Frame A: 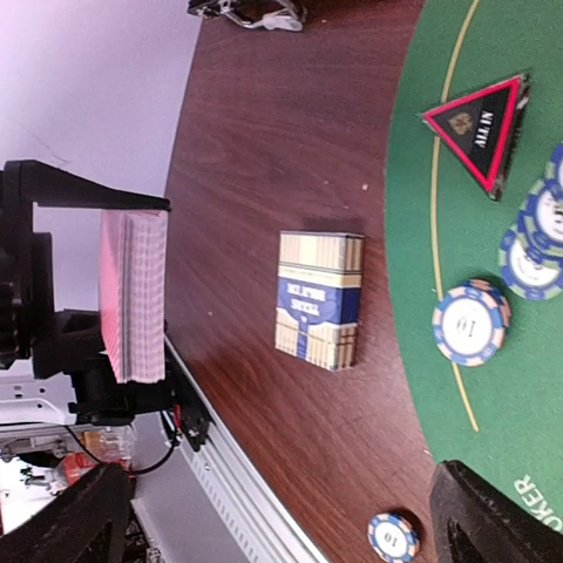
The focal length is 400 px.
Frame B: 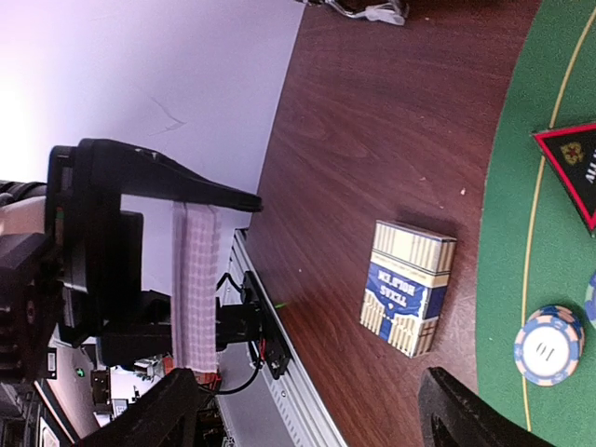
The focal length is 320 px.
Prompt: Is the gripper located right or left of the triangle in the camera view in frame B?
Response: left

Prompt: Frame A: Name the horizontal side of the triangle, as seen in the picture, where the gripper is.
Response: left

